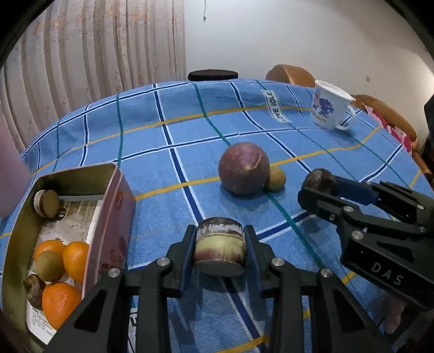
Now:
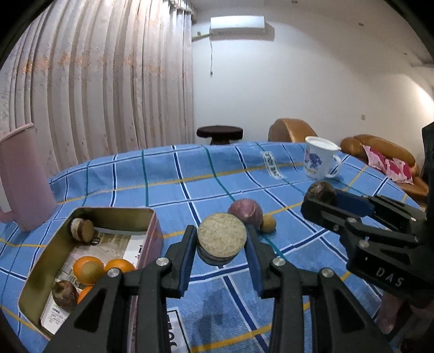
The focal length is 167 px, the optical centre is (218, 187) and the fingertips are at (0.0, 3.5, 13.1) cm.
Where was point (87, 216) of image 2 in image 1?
[51, 185]
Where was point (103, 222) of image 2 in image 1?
[69, 188]
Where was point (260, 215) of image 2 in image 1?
[267, 166]
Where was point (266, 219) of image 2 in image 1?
[274, 172]
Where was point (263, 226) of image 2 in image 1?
[269, 181]
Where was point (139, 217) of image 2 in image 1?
[106, 175]
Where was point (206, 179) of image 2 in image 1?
[194, 120]
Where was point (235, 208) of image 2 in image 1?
[232, 156]
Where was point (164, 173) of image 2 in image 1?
[143, 115]
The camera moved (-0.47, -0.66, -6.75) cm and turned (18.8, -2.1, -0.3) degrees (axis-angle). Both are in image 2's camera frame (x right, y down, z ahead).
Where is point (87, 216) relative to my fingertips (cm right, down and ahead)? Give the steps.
Match in image 1: (51, 185)
Lens distortion: too large to triangulate
Estimated depth ≈ 20.0 cm
Right of the camera ≈ -20.7 cm
Down from the camera ≈ 4.6 cm
From the fingertips = (right, down, depth) − fingertips = (-20.7, 4.6, 20.0) − (0.0, 3.5, 13.1) = (-20.7, 1.1, 6.9) cm
Would closing now pinch that exact spot? no
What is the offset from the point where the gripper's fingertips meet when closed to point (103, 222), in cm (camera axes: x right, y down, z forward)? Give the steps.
Match in image 1: (69, 188)
Lens distortion: too large to triangulate
Estimated depth ≈ 20.9 cm
Right of the camera ≈ -17.8 cm
Down from the camera ≈ 5.4 cm
From the fingertips = (right, down, depth) − fingertips = (-17.8, 5.4, 20.9) − (0.0, 3.5, 13.1) = (-17.8, 1.9, 7.8) cm
Would closing now pinch that exact spot? no
